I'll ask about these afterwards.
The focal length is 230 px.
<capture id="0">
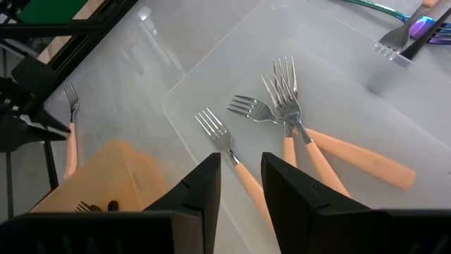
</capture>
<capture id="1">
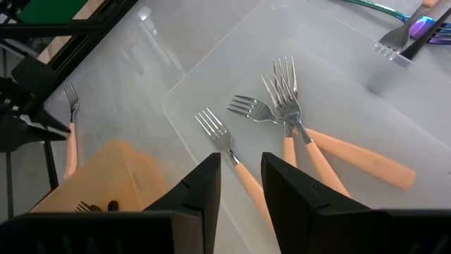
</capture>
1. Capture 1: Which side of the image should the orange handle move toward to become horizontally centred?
left
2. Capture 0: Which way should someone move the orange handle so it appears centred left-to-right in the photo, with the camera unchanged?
left
